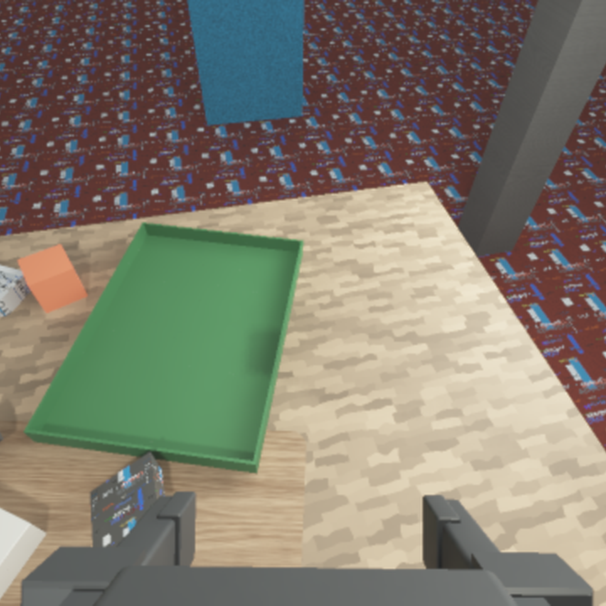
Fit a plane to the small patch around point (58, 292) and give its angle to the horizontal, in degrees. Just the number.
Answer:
90
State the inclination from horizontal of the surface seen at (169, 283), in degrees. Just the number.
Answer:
0
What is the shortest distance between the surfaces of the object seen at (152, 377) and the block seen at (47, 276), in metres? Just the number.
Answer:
0.030
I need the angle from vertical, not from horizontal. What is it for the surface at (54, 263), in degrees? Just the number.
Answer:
90
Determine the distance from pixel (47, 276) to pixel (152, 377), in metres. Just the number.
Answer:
0.164
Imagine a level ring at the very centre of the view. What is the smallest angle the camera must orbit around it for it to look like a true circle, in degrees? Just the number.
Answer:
40
